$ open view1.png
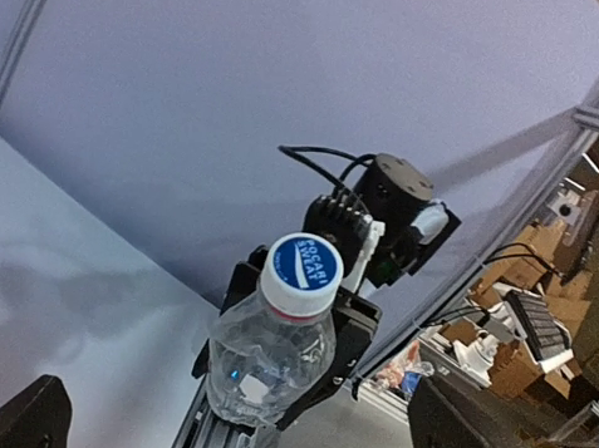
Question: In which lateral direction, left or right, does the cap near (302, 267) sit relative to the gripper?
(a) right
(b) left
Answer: a

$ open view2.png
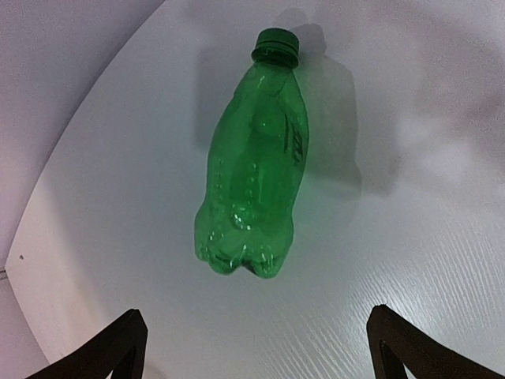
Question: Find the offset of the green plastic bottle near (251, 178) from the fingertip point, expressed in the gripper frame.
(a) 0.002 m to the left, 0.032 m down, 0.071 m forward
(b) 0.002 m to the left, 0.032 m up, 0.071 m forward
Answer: b

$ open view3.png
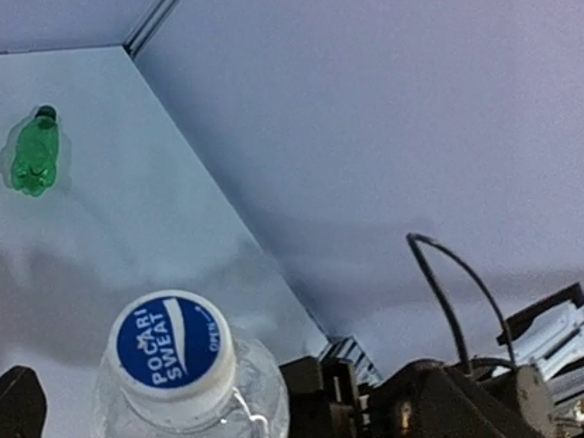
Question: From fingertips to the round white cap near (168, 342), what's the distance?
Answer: 0.022 m

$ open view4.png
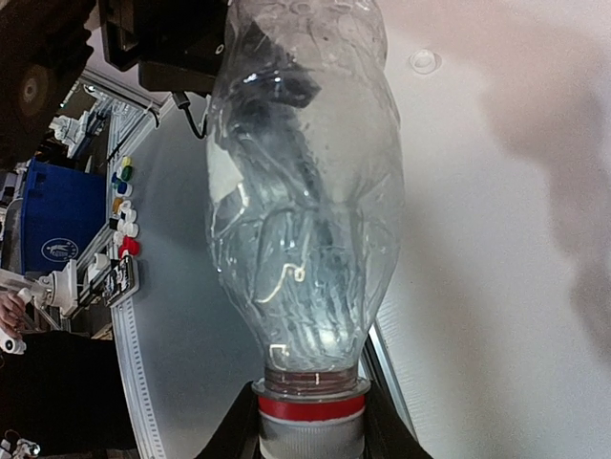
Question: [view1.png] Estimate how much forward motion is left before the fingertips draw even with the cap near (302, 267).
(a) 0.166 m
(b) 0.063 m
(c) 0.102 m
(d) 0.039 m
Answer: b

